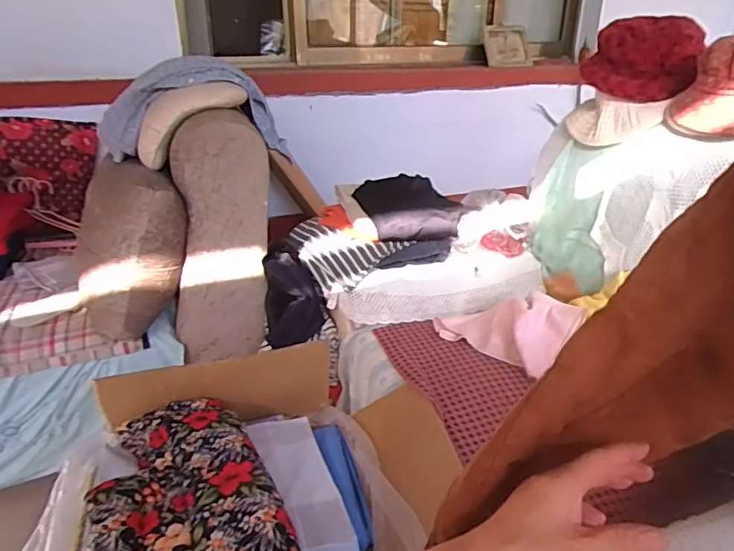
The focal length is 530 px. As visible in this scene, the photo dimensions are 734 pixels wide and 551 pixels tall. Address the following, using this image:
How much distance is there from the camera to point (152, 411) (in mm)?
847

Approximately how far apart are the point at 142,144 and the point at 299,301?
50.7cm

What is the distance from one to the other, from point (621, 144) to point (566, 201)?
0.19 meters

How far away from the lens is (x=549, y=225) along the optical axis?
1314 millimetres

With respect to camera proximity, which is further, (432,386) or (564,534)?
(432,386)

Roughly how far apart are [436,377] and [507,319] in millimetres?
208

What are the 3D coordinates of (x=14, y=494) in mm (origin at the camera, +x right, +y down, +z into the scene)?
(-867, 539, 1304)

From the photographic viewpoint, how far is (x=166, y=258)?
119.3cm

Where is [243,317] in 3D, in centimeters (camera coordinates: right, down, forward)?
(-30.2, 10.3, 130.0)

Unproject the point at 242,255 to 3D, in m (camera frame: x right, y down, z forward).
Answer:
(-0.296, -0.047, 1.260)

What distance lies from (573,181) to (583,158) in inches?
2.23

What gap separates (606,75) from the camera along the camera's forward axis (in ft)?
3.69

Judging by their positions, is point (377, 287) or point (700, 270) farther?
point (377, 287)

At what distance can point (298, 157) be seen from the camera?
7.265 ft

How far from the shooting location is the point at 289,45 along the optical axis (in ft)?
7.05

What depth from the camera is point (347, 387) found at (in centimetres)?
121.4

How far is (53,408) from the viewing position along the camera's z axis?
1.25m

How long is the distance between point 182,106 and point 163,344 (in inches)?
21.92

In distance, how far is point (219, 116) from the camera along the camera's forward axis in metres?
1.14

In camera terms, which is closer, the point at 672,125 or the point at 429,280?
the point at 672,125

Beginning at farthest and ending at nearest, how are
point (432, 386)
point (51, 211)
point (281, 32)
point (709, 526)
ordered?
point (281, 32) → point (51, 211) → point (432, 386) → point (709, 526)

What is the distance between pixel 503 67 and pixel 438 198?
1361mm

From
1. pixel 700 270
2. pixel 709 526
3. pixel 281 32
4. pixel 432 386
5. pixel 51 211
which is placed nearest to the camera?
pixel 700 270
